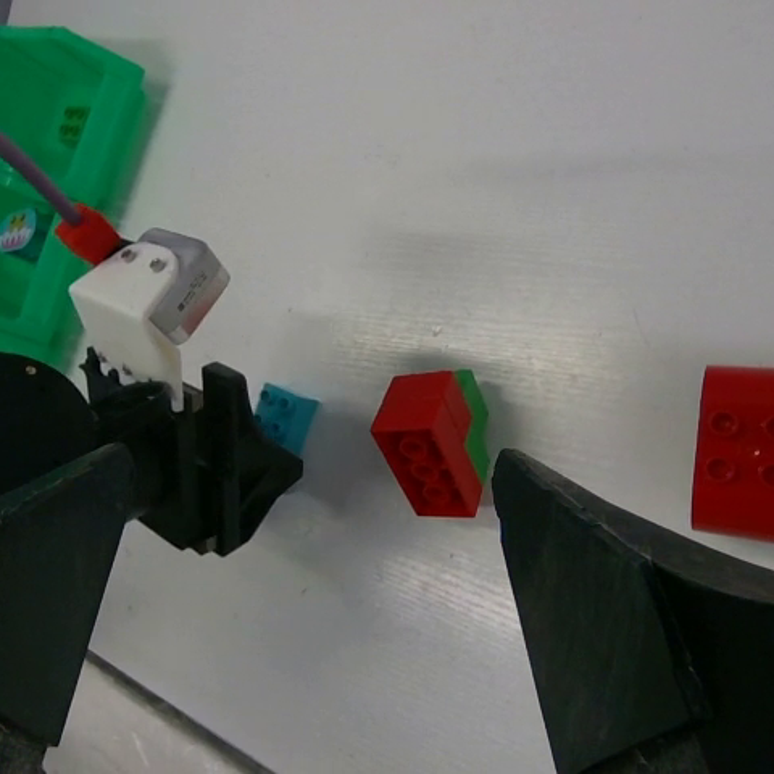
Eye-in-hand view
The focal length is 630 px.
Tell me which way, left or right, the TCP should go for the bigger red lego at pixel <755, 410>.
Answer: right
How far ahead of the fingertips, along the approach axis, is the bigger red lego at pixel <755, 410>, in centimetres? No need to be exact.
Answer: 5 centimeters
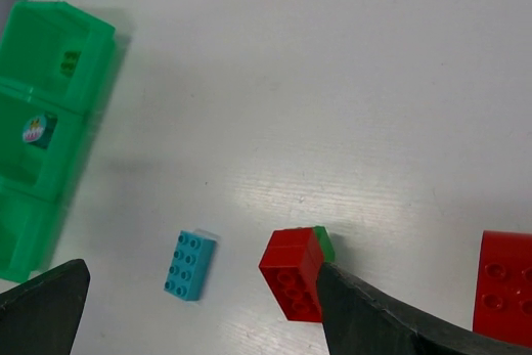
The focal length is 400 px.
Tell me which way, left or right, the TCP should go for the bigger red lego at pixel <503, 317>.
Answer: right
